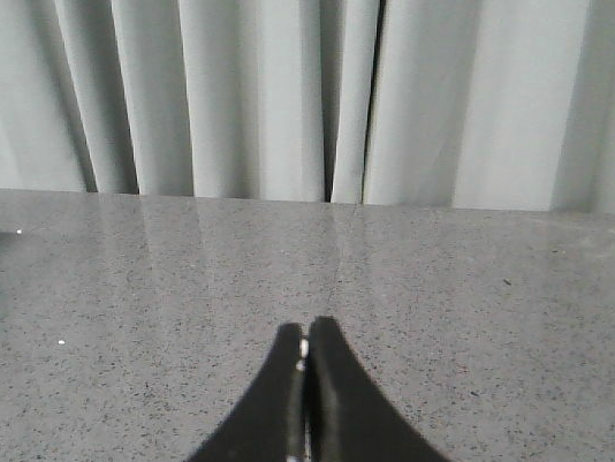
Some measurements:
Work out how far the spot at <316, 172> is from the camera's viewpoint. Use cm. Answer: Close to 75.3 centimetres.
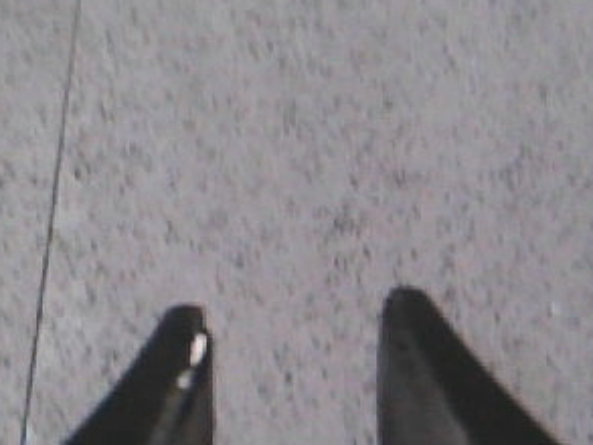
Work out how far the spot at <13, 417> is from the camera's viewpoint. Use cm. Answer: Close to 25.7 centimetres.
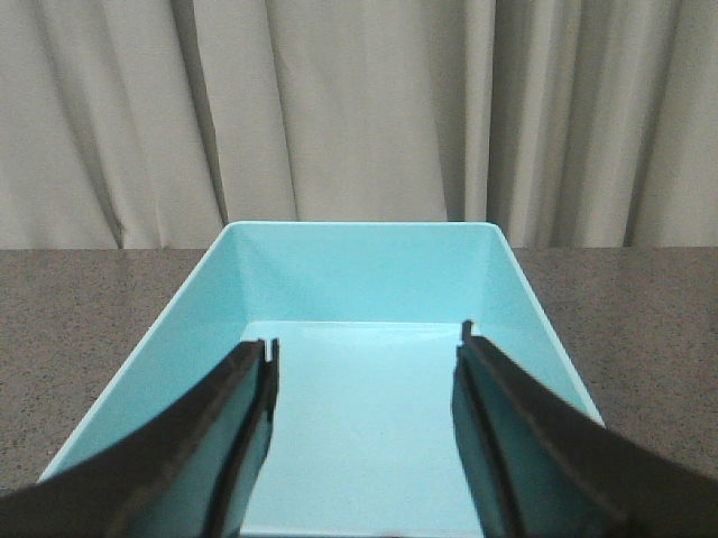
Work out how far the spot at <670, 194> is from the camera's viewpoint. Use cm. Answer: Close to 68.0 centimetres.
